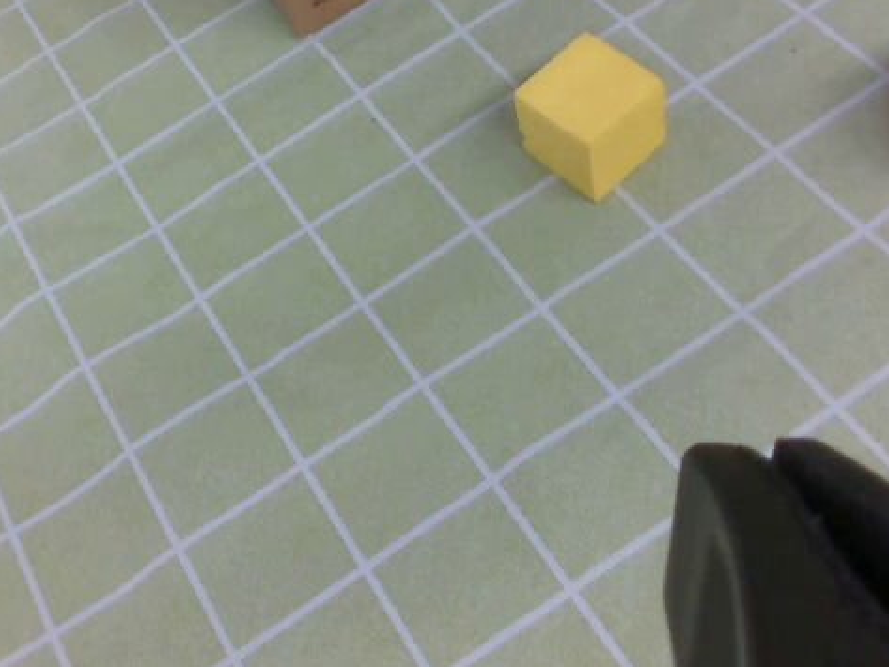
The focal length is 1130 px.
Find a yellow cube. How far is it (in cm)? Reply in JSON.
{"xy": [592, 113], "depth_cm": 38.0}
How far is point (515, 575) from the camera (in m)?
0.343
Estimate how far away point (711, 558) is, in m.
0.098
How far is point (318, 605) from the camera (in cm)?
35.3
